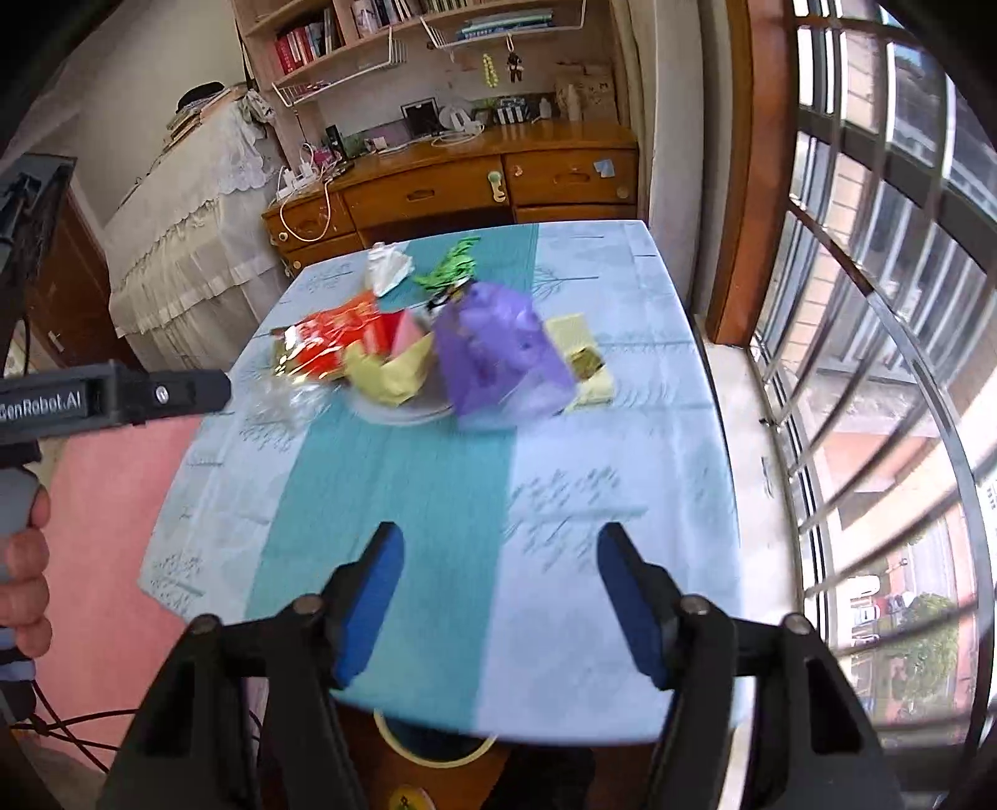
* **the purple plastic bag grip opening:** 9.1 centimetres
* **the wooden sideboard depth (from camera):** 78.5 centimetres
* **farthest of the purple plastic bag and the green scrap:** The green scrap
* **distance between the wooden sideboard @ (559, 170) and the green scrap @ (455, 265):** 58.8 centimetres
